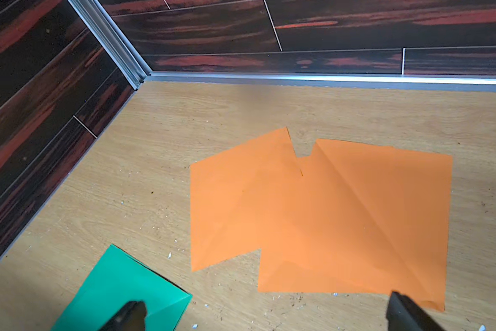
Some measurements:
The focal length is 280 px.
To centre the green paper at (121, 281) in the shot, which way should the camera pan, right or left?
left
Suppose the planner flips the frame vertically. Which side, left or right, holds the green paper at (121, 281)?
left
